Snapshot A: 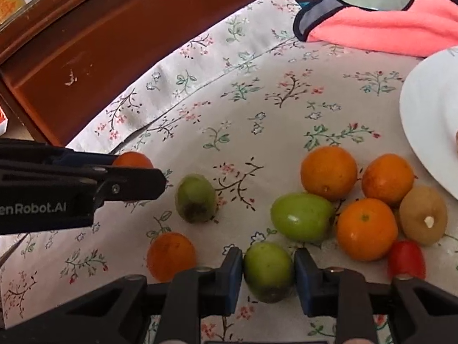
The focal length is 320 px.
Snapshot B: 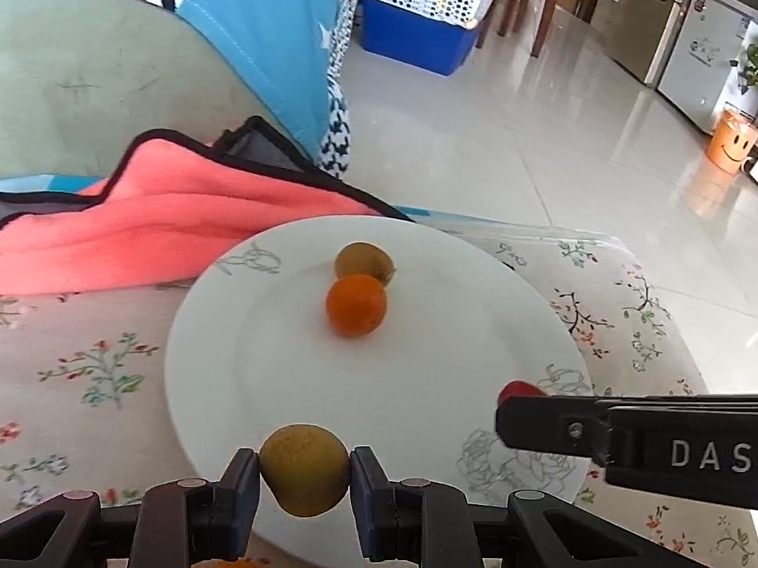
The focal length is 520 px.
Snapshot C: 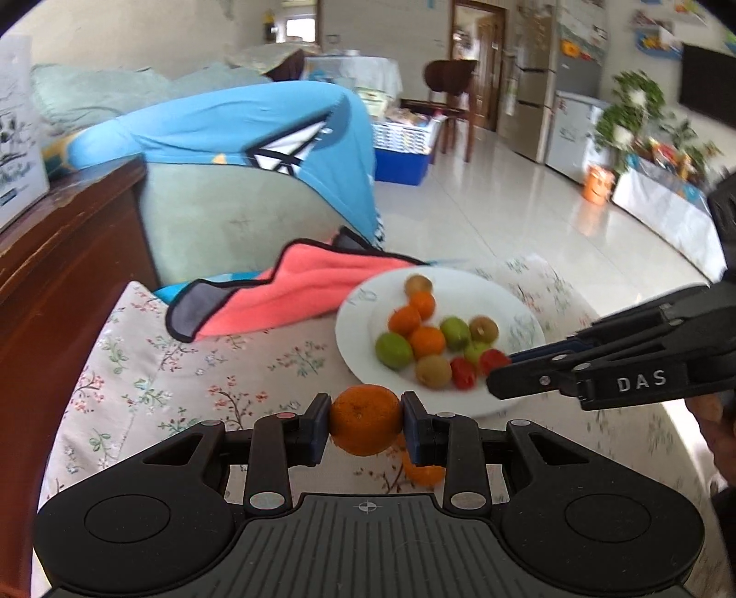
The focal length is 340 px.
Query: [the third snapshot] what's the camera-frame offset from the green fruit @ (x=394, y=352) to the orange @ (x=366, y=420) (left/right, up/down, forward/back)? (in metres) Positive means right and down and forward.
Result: [-0.022, +0.012, -0.153]
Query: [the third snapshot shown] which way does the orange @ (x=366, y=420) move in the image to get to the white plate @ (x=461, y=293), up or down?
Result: up
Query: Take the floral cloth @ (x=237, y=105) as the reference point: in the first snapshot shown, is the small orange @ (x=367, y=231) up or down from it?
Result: down
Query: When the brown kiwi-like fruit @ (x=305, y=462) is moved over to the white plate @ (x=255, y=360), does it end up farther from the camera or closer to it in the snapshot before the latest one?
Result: farther
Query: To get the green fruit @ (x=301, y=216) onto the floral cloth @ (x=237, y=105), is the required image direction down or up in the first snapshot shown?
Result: up
